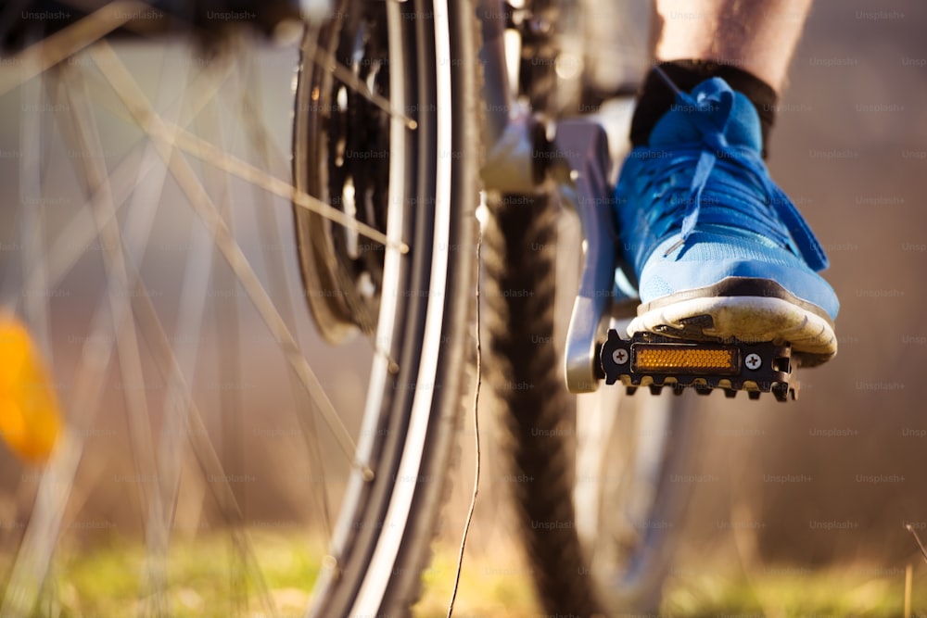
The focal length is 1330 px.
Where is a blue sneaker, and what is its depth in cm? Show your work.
Position in the image: (718, 233)
Edge pixels: (663, 117), (805, 364)
Apparent span = √((805 − 663)² + (364 − 117)²) = 285 px
Actual span ≈ 14.6 cm
Distance = focal length × actual span ÷ apparent span = 1330 × 14.6 ÷ 285 = 68.1 cm
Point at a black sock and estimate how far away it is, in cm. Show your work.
Position in the image: (691, 79)
Edge pixels: (639, 99), (774, 90)
Apparent span = √((774 − 639)² + (99 − 90)²) = 135 px
Actual span ≈ 7.6 cm
Distance = focal length × actual span ÷ apparent span = 1330 × 7.6 ÷ 135 = 74.9 cm
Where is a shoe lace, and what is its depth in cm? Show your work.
Position in the image: (730, 159)
Edge pixels: (677, 94), (814, 269)
Apparent span = √((814 − 677)² + (269 − 94)²) = 222 px
Actual span ≈ 11.9 cm
Distance = focal length × actual span ÷ apparent span = 1330 × 11.9 ÷ 222 = 71.3 cm
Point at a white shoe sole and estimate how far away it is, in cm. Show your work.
Position in the image: (742, 323)
Edge pixels: (639, 312), (835, 336)
Apparent span = √((835 − 639)² + (336 − 312)²) = 197 px
Actual span ≈ 9.5 cm
Distance = focal length × actual span ÷ apparent span = 1330 × 9.5 ÷ 197 = 64.1 cm
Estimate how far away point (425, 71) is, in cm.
73.6
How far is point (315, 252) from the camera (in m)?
0.781
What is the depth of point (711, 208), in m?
0.684
